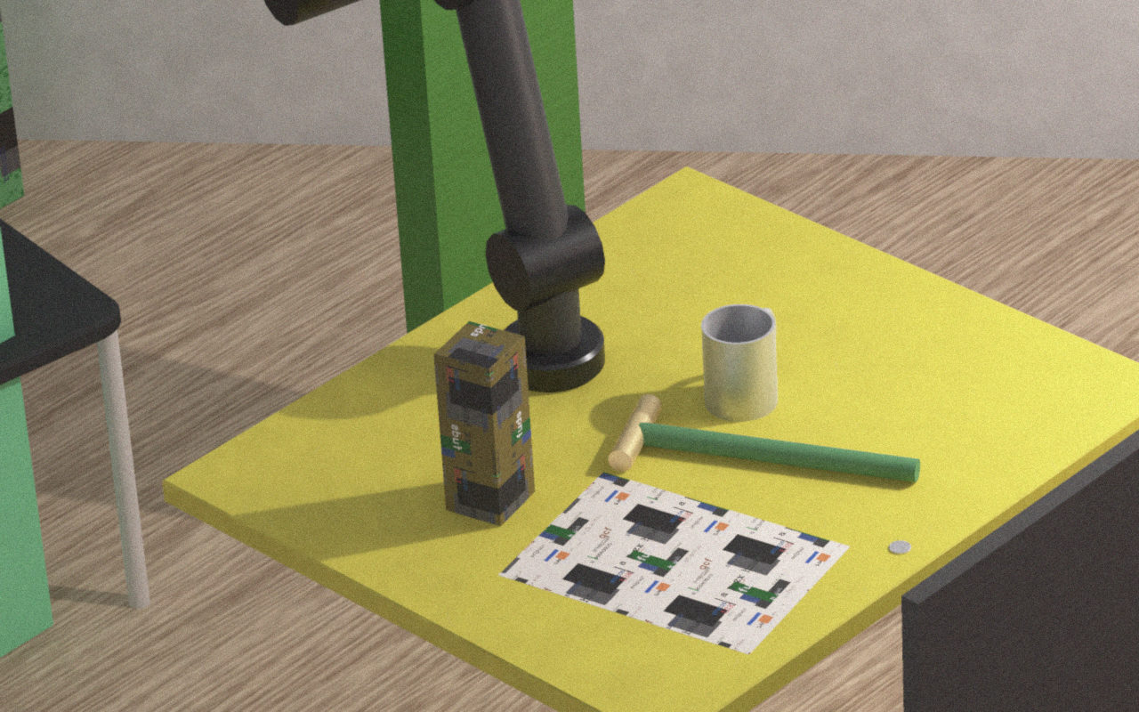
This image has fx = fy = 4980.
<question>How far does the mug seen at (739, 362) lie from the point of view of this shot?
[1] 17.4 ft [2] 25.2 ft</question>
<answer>1</answer>
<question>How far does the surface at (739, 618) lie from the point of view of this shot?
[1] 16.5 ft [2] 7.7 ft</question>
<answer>1</answer>
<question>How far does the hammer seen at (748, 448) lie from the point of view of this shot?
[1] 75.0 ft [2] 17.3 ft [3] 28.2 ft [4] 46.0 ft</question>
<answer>2</answer>
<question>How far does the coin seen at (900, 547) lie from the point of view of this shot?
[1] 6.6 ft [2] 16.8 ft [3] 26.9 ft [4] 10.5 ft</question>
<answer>2</answer>
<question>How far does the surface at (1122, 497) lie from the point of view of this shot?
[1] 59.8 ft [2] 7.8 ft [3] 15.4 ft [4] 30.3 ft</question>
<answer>3</answer>
